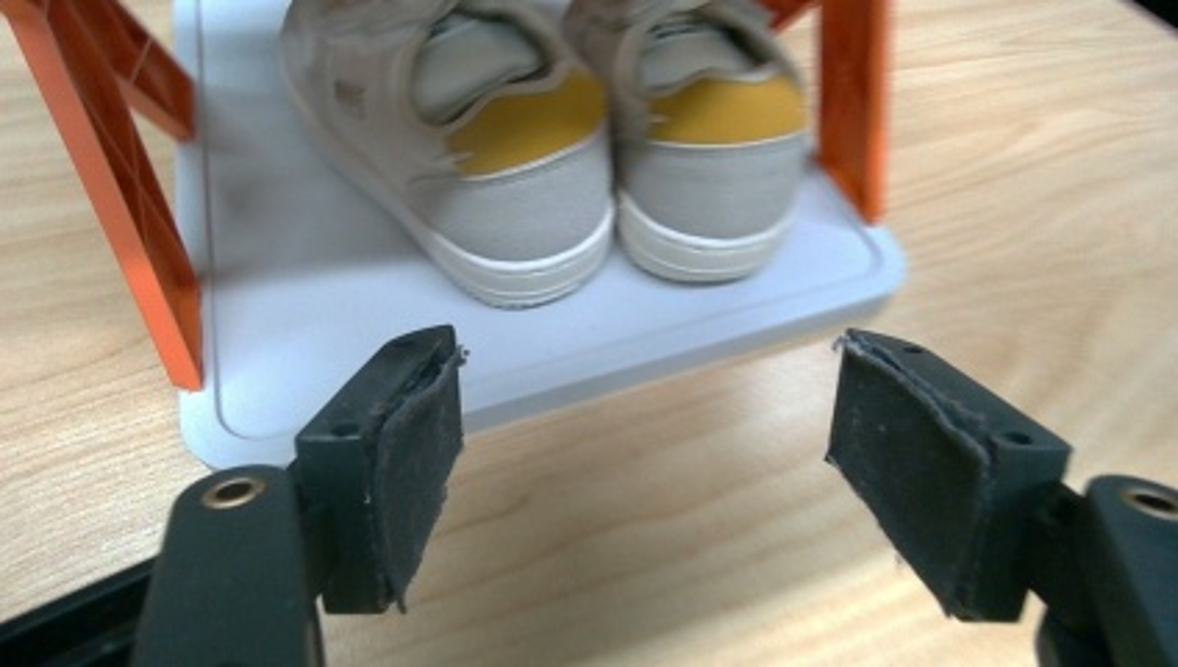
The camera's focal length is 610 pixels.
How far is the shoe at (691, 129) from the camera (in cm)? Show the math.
True size ≈ 5.6 cm
Opposite edges: (614, 151), (802, 99)
Apparent size = √((802 − 614)² + (151 − 99)²) = 195 px
Depth = focal length × true size ÷ apparent size = 610 × 5.6 ÷ 195 = 17.5 cm
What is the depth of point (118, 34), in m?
0.18
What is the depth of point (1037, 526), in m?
0.06
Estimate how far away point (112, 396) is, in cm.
17.7
